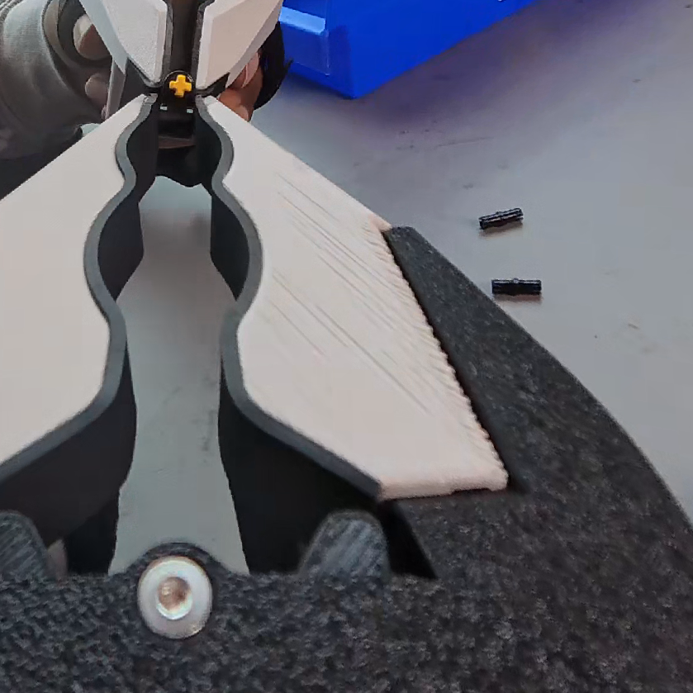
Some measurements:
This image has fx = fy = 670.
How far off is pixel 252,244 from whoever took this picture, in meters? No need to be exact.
Its depth is about 0.09 m.
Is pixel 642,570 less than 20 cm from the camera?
yep
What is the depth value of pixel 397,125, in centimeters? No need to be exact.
Roughly 35 cm from the viewpoint.
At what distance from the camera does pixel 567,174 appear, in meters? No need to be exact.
Looks like 0.31 m.
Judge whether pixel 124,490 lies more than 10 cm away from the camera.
yep
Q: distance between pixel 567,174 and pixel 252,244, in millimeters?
Roughly 244 mm in a straight line.
